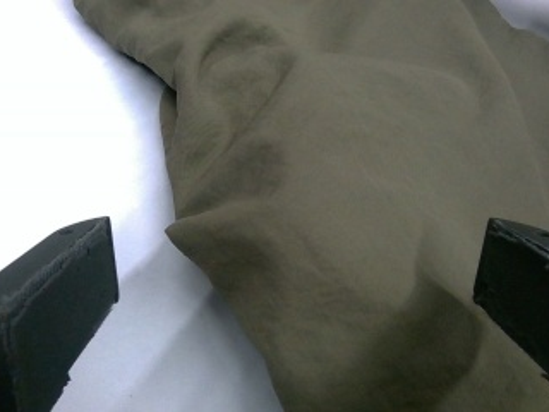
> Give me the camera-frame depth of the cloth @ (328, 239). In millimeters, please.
93mm
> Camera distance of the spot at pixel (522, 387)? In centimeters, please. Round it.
9cm
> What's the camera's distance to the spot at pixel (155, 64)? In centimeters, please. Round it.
17cm
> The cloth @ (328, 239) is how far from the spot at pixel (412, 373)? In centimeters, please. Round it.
4cm
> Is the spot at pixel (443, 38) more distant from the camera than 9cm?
Yes
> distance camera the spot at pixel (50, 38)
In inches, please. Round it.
8in
